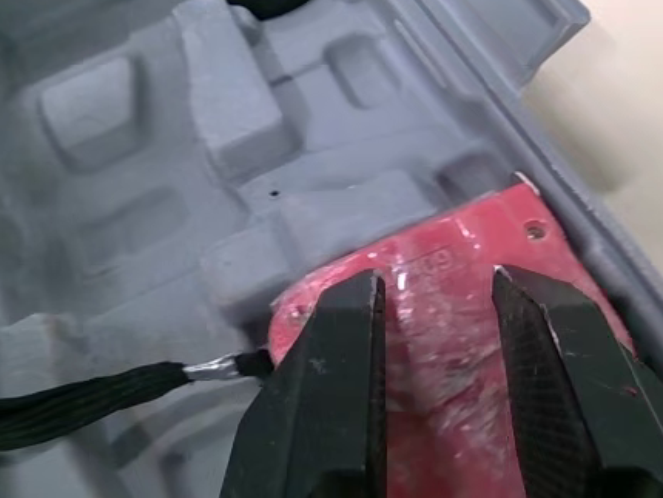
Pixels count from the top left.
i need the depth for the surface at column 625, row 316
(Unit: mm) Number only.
103
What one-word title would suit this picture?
Gripper
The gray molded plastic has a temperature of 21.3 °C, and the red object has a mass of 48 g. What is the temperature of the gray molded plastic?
The gray molded plastic is at 21.3 °C.
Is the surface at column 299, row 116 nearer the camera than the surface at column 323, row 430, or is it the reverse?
surface at column 323, row 430
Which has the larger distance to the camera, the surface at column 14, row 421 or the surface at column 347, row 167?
surface at column 347, row 167
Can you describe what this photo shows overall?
Two dark gripper jaws are positioned over a shiny, scuffed red object with a hole near one corner. It lies in a gray molded plastic tray or case with raised shapes and recesses. To the left is a black, brush-like item with a silver band, and a pale surface shows at the upper right.
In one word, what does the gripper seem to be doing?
Grasping
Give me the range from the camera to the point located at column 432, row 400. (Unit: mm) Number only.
96
